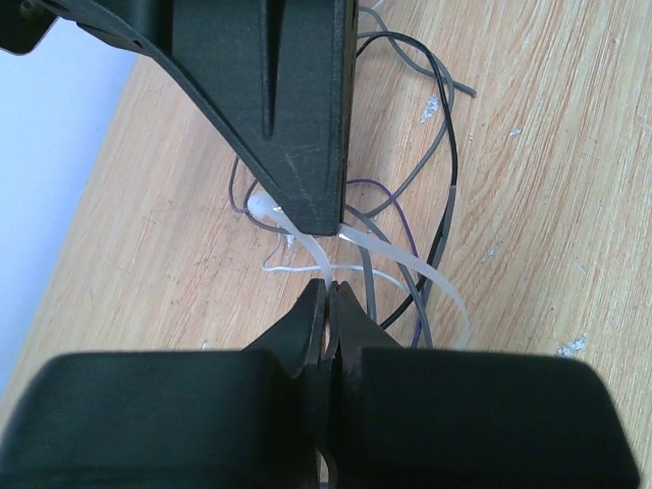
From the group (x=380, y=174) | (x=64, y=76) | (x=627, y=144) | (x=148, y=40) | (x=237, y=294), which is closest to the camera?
(x=148, y=40)

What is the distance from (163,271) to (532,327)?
0.997 feet

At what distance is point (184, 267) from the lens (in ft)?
1.106

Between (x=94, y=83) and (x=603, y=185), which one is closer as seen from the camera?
(x=603, y=185)

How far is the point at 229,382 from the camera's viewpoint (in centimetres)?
3.3

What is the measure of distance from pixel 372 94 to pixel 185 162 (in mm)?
218

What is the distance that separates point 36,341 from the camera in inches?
20.12

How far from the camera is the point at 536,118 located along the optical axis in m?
0.182

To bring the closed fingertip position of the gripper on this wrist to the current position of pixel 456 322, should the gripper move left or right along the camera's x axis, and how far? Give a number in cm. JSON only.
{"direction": "right", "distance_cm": 6.5}

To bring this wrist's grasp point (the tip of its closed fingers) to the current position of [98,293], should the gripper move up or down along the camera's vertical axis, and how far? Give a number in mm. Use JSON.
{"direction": "down", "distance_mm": 35}

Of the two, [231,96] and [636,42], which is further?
[636,42]

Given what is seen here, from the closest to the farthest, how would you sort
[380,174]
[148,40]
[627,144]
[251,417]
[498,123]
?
[251,417] → [148,40] → [627,144] → [498,123] → [380,174]

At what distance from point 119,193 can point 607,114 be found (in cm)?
48.3

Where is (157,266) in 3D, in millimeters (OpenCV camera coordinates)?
(-157, 19, 369)

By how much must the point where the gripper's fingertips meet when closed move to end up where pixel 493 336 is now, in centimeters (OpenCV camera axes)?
(7.6, 2.0, 1.7)

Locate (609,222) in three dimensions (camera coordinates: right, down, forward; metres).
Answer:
(0.109, -0.009, 0.152)

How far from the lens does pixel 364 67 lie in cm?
26.6

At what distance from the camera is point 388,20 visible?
0.264 meters

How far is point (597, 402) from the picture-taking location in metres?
0.032

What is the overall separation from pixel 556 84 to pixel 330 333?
0.541 feet

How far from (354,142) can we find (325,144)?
13.6 centimetres

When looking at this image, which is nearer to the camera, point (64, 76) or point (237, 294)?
point (237, 294)

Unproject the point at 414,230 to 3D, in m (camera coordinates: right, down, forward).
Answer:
(0.045, -0.008, 0.206)

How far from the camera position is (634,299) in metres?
0.140

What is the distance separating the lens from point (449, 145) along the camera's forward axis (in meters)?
0.207

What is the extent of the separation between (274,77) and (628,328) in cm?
14.7

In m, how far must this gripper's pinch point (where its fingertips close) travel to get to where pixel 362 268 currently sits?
0.075
